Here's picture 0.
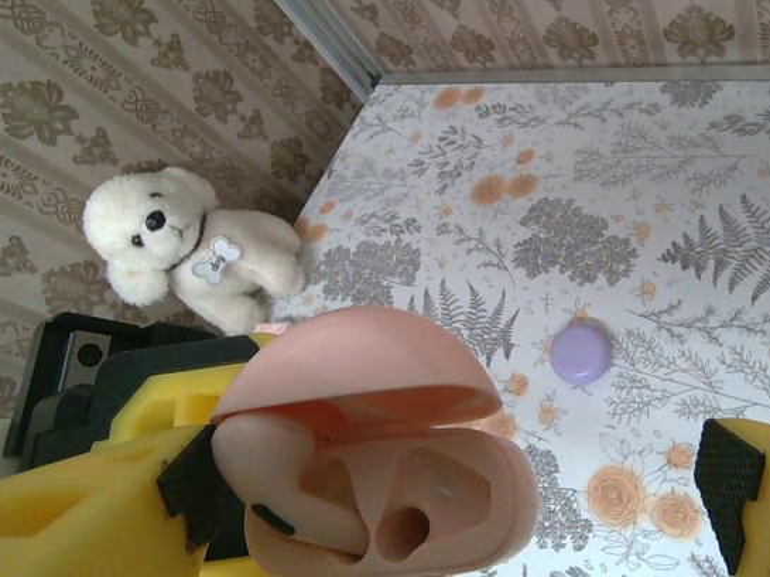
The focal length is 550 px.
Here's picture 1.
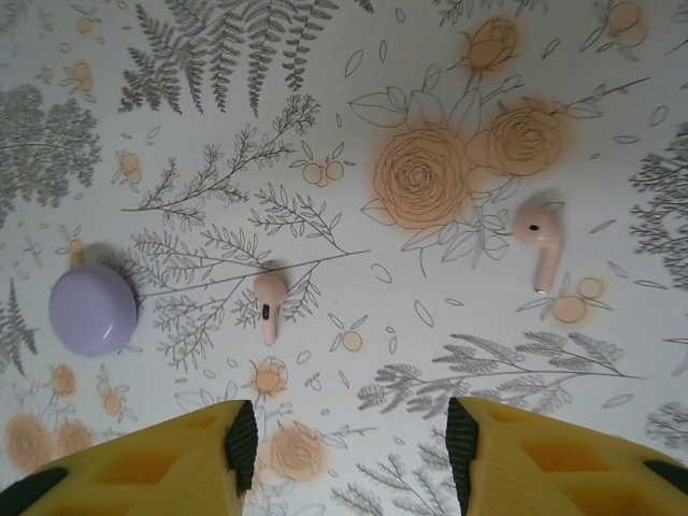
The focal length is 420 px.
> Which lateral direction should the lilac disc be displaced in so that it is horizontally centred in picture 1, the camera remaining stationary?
right
